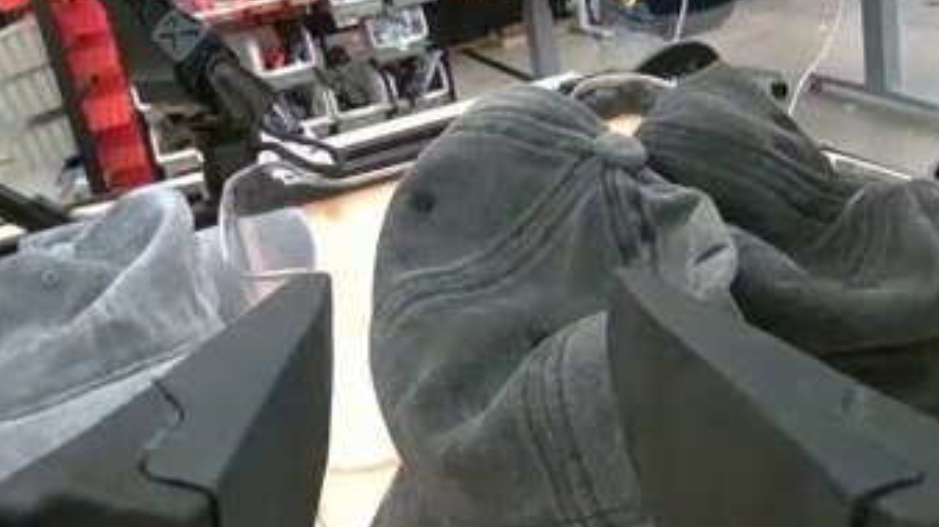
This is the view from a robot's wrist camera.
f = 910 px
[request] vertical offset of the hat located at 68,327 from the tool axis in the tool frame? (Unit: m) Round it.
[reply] down: 0.18
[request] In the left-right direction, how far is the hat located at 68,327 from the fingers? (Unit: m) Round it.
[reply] left: 0.16
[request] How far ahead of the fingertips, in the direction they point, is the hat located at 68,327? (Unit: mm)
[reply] 282
